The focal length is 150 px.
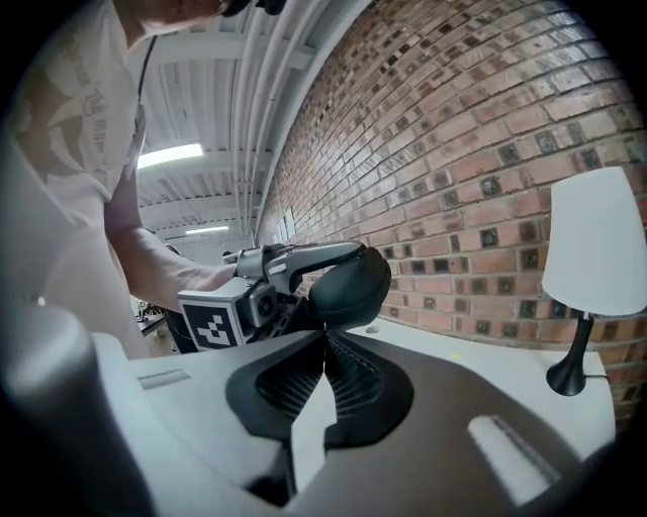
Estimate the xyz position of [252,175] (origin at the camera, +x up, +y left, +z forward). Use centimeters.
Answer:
(131.7, 120.7, 217.5)

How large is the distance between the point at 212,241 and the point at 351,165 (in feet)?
14.11

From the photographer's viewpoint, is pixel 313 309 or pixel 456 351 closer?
pixel 313 309

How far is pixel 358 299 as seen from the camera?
0.12 m

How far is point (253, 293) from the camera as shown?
0.11 metres

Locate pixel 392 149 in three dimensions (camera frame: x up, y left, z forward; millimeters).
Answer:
(377, -234, 454)

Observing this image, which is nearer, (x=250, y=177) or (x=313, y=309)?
(x=313, y=309)

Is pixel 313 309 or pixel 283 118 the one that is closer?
pixel 313 309

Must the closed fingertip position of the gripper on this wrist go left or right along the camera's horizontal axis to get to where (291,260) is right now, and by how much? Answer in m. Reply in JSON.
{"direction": "left", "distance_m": 0.030}

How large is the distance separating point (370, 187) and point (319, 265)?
1.797 ft

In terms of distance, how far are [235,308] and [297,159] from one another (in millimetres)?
1398

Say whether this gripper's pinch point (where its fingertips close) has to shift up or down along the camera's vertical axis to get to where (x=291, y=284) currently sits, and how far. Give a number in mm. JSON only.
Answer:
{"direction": "up", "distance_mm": 22}

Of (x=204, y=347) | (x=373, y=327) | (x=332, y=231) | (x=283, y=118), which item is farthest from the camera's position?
(x=283, y=118)

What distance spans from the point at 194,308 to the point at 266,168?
109.71 inches

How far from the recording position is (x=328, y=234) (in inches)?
36.48

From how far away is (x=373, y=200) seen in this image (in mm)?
582

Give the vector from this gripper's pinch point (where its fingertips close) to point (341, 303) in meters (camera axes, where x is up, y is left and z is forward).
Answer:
(0.013, -0.019, 0.018)

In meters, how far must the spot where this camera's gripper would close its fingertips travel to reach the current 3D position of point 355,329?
0.55

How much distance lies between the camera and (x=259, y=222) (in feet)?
11.97

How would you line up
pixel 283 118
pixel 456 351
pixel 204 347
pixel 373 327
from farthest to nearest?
1. pixel 283 118
2. pixel 373 327
3. pixel 456 351
4. pixel 204 347

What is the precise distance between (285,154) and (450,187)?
162.8cm

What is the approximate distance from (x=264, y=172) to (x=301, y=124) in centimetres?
195.6

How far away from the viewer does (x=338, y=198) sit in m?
0.78

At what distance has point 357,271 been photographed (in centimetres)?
14.0

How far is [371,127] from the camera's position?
0.50 m

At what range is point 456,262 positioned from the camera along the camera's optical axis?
35.0 cm

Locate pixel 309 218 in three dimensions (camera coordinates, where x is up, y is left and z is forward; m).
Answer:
(0.283, 0.126, 1.130)
